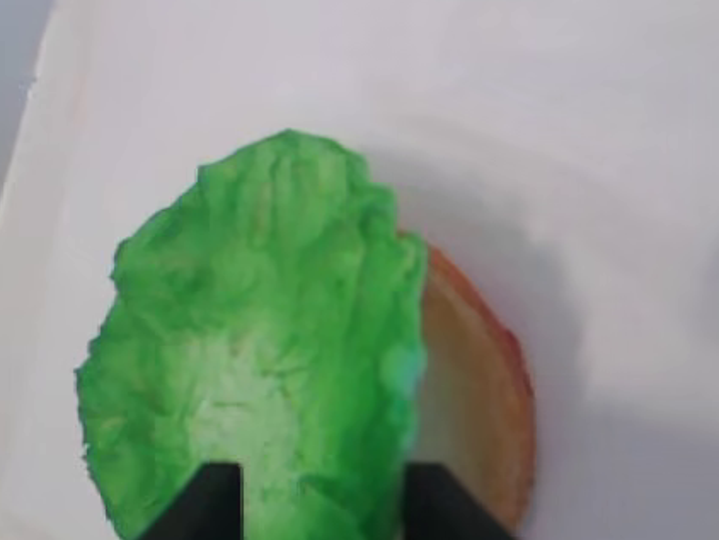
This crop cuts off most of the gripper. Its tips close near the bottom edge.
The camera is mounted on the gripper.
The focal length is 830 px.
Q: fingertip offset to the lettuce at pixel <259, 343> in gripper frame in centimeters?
1.0 cm to the left, then 2.0 cm up, then 2.1 cm forward
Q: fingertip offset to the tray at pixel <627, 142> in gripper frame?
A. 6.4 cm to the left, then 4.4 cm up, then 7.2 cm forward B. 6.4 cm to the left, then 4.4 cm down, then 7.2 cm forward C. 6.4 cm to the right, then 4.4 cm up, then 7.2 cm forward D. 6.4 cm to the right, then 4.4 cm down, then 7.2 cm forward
C.
